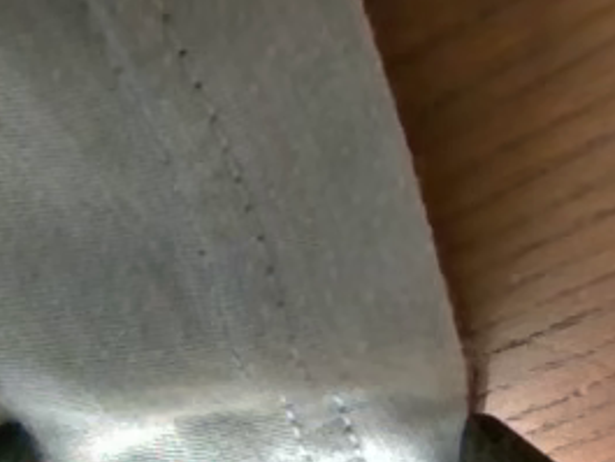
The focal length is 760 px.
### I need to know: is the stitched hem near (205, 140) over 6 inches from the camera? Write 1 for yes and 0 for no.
0

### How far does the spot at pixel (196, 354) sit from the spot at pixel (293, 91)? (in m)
Roughly 0.03 metres.

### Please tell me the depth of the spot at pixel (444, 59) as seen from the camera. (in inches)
It's roughly 3 inches from the lens.

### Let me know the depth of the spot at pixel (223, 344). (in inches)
I'd say 3 inches.

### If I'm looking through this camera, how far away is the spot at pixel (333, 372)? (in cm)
About 9 centimetres from the camera.

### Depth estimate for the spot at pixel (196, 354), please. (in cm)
9 centimetres, roughly.

